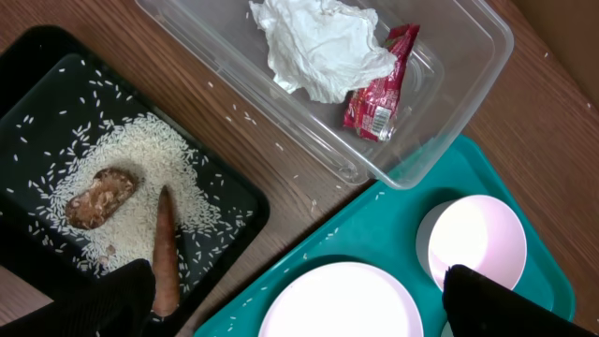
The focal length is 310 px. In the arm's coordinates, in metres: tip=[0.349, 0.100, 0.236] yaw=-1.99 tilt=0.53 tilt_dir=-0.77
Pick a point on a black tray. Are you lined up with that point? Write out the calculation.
Black tray: pixel (38, 94)
Where the gripper would land: (255, 208)
Gap right in the image ≈ -0.210 m
Gap up in the image ≈ 0.110 m
Image right, in the arm's axes = (cos(yaw), sin(yaw)) = (cos(-1.99), sin(-1.99)) = (-0.407, -0.913)
Image up, in the arm's axes = (-sin(yaw), cos(yaw)) = (0.913, -0.407)
Move = gap right × image right + gap up × image up = -0.210 × (-0.407, -0.913) + 0.110 × (0.913, -0.407) = (0.186, 0.147) m
New position = tip + move = (0.349, 0.100) + (0.186, 0.147) = (0.535, 0.247) m
Distance to move = √(0.186² + 0.147²) = 0.237 m
Lined up (within 0.02 m)? 0.237 ≥ 0.02, so no
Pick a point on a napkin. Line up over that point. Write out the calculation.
Napkin: pixel (318, 47)
Where the gripper would land: (255, 208)
Gap right in the image ≈ 0.056 m
Gap up in the image ≈ 0.162 m
Image right, in the arm's axes = (cos(yaw), sin(yaw)) = (cos(-1.99), sin(-1.99)) = (-0.407, -0.913)
Image up, in the arm's axes = (-sin(yaw), cos(yaw)) = (0.913, -0.407)
Move = gap right × image right + gap up × image up = 0.056 × (-0.407, -0.913) + 0.162 × (0.913, -0.407) = (0.125, -0.117) m
New position = tip + move = (0.349, 0.100) + (0.125, -0.117) = (0.474, -0.017) m
Distance to move = √(0.125² + (-0.117)²) = 0.171 m
Lined up to begin with (within 0.02 m)? 0.171 ≥ 0.02, so no
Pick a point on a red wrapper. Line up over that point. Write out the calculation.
Red wrapper: pixel (380, 89)
Where the gripper would land: (255, 208)
Gap right in the image ≈ 0.131 m
Gap up in the image ≈ 0.131 m
Image right, in the arm's axes = (cos(yaw), sin(yaw)) = (cos(-1.99), sin(-1.99)) = (-0.407, -0.913)
Image up, in the arm's axes = (-sin(yaw), cos(yaw)) = (0.913, -0.407)
Move = gap right × image right + gap up × image up = 0.131 × (-0.407, -0.913) + 0.131 × (0.913, -0.407) = (0.066, -0.173) m
New position = tip + move = (0.349, 0.100) + (0.066, -0.173) = (0.415, -0.073) m
Distance to move = √(0.066² + (-0.173)²) = 0.185 m
Lined up to begin with (within 0.02 m)? 0.185 ≥ 0.02, so no
